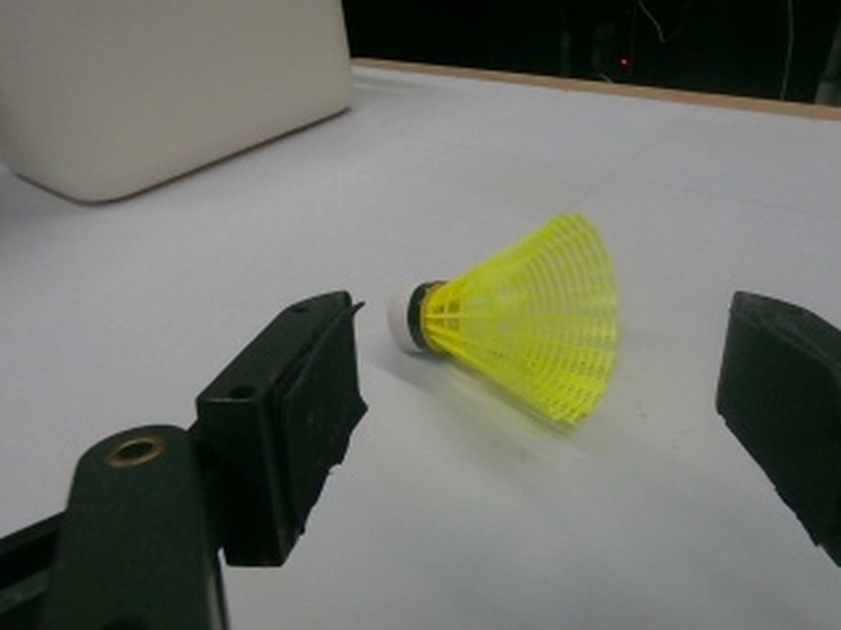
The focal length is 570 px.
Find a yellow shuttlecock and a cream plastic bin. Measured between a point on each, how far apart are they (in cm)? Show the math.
Yellow shuttlecock: pixel (519, 318), depth ≈ 19.0 cm
Cream plastic bin: pixel (111, 90), depth ≈ 33.0 cm
Difference across the image ≈ 26.6 cm
Depth difference = 33.0 - 19.0 = 14.0 cm
Straight-line distance = sqrt(difference across the image^2 + depth difference^2) = sqrt(26.6^2 + 14.0^2) = 30.1 cm
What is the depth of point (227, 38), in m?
0.373
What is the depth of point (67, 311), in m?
0.264
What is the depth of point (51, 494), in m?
0.177
